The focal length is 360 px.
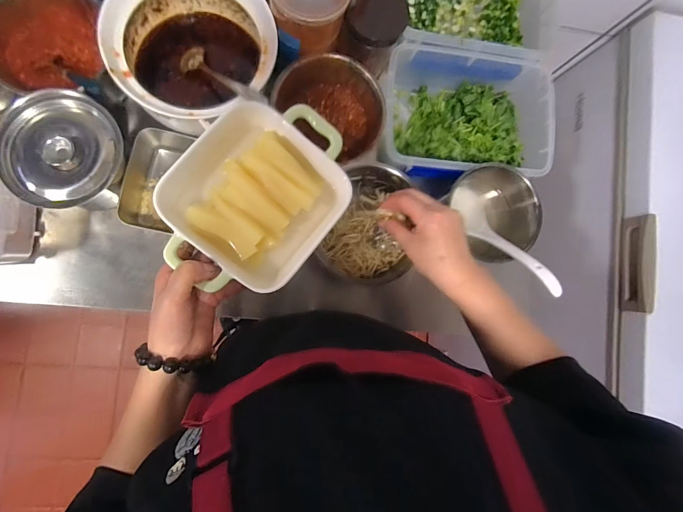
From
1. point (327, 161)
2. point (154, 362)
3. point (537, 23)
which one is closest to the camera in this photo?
point (154, 362)

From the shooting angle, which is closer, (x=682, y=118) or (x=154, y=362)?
(x=154, y=362)

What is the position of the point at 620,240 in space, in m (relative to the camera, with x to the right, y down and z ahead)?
(0.485, -0.026, 0.654)

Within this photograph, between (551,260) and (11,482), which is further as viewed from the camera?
(11,482)

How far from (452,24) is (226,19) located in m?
0.363

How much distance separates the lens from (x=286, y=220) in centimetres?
35.2

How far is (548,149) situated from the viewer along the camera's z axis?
0.532 meters

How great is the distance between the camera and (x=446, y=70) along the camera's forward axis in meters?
0.586

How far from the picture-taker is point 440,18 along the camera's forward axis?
0.596 meters

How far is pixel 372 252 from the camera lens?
509 mm

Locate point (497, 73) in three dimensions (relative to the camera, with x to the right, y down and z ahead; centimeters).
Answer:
(24.1, -28.3, 56.9)

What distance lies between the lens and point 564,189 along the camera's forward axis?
782 millimetres

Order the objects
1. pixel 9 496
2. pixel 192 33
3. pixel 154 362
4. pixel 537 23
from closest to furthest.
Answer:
pixel 154 362
pixel 192 33
pixel 537 23
pixel 9 496

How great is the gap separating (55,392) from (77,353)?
13.9cm

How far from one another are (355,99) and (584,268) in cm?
53.8

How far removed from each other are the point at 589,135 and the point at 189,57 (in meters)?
0.734

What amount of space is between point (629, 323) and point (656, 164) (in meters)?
0.466

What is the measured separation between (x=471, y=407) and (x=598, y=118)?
0.718 meters

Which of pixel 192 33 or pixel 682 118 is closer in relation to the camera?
pixel 192 33

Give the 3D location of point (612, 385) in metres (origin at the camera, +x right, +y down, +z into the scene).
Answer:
(0.443, 0.214, 0.617)

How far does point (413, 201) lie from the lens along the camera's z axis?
0.379 meters

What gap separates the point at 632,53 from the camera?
0.651m

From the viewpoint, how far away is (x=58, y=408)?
1089 millimetres
